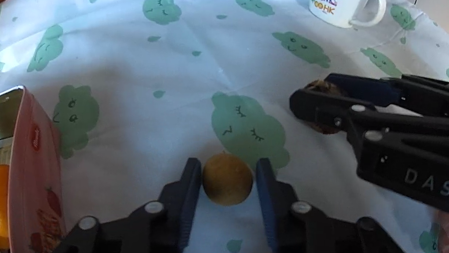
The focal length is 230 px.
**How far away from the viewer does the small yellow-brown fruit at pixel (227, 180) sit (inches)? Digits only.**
4.1

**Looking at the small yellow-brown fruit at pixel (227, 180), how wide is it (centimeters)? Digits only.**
2.5

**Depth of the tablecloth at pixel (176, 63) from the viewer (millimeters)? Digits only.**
183

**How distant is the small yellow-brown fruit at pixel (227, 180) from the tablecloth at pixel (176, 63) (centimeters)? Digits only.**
11.6

